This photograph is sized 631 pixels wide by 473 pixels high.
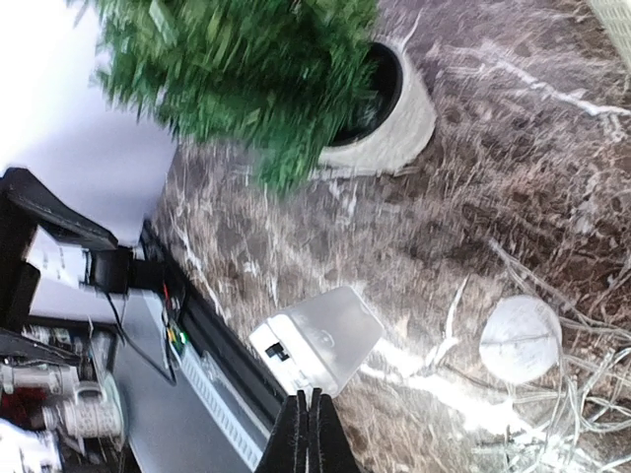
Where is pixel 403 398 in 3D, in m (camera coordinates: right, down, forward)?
(0.075, 0.124, 0.232)

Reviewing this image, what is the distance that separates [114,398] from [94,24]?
0.83 metres

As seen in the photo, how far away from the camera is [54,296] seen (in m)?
0.61

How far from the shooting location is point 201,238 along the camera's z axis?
492mm

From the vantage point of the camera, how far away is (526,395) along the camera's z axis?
0.17m

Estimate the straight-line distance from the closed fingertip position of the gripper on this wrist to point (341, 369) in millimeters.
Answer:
16

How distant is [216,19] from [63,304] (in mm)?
781

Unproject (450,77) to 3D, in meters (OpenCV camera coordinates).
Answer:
(0.123, -0.136, 0.249)

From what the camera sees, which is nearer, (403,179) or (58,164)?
(403,179)

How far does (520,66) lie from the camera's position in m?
0.20

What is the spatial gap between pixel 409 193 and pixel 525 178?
0.311ft

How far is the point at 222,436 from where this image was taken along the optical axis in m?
0.38

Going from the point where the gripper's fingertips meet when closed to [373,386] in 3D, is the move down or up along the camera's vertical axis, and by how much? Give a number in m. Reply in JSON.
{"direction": "down", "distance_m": 0.070}

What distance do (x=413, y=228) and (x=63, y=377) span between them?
1.39 meters

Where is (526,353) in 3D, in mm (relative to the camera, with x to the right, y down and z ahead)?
(142, 75, 177)

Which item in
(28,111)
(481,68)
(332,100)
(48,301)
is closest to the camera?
(332,100)

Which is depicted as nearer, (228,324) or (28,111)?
(228,324)

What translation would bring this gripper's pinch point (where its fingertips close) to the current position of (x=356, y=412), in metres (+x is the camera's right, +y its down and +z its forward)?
(0.042, 0.097, 0.165)

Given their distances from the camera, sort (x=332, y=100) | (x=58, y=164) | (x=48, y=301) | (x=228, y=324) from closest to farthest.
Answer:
(x=332, y=100) < (x=228, y=324) < (x=58, y=164) < (x=48, y=301)

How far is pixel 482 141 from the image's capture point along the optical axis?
0.732 ft

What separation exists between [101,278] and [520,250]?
20.09 inches

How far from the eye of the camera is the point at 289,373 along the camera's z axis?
0.314 feet

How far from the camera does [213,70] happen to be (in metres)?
0.13

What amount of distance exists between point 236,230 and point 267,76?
0.30m

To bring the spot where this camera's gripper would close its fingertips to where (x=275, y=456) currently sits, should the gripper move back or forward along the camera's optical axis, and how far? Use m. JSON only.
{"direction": "back", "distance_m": 0.032}

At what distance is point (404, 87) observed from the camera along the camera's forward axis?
206 mm
